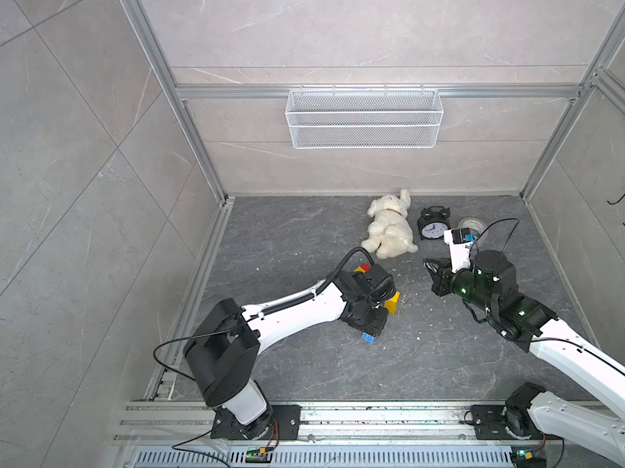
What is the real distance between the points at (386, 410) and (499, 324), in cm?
39.9
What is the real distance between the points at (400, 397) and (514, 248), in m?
0.619
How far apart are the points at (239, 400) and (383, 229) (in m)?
0.590
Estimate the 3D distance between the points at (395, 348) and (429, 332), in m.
0.105
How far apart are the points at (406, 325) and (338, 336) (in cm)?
19.4
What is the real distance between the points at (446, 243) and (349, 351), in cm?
40.8
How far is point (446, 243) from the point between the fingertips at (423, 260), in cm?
9.8
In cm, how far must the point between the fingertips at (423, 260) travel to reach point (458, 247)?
12.0
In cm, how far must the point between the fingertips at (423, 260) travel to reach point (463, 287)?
13.9
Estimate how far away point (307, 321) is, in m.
0.528
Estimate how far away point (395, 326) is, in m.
0.906
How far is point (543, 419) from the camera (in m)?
0.611
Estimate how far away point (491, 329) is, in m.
0.902
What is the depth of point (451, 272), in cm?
67.4
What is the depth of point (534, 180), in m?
1.200
